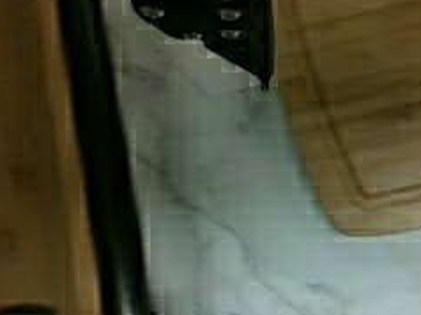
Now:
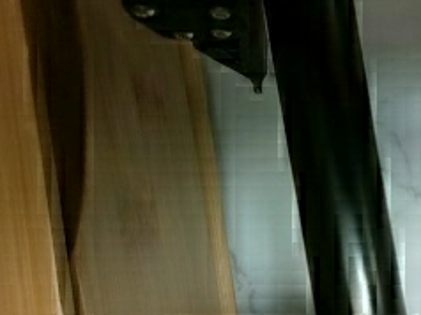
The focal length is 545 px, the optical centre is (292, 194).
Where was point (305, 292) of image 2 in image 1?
[153, 293]
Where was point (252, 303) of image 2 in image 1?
hidden
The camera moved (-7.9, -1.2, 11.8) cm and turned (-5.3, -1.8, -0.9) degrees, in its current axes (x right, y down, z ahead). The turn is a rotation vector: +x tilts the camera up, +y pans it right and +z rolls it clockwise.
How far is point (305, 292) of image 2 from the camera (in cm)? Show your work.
In image 1: (153, 293)
Lens distortion: small
Without the rotation = (153, 293) rotated by (5.3, 1.8, 0.9) degrees = (172, 239)
Parallax in x = 172 - 305 = -133 px
Pixels from centre = 172 - 292 = -120 px
Depth = (focal length × move right - pixels from centre × move ahead) / parallax = (545 × (-7.9) - (-120) × 11.8) / (-133) = (-4305.5 - (-1416)) / (-133) = -2889.5 / (-133) = 21.7 cm
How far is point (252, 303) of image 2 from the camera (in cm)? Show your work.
In image 1: hidden, so can't triangulate
Depth ≈ 21.7 cm
